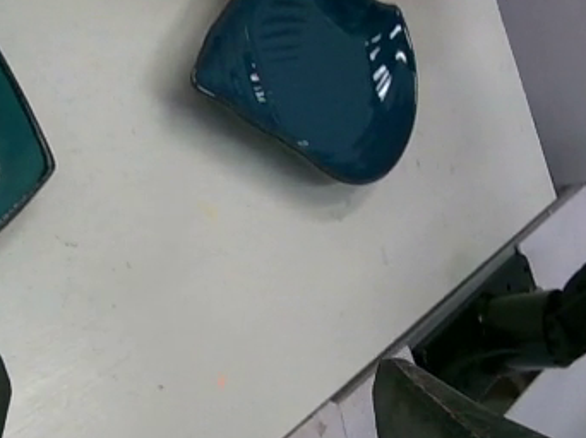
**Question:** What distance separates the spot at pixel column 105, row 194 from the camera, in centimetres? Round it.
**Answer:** 33 centimetres.

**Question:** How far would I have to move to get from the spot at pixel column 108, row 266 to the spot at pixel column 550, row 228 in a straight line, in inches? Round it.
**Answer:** It comes to 20 inches.

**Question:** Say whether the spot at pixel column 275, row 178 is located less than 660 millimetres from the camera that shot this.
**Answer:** Yes

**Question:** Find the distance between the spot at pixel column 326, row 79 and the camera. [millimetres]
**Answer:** About 461 millimetres from the camera.

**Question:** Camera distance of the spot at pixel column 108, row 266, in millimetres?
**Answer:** It's roughly 327 millimetres from the lens.

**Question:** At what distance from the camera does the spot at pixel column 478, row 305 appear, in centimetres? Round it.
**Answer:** Maybe 56 centimetres.

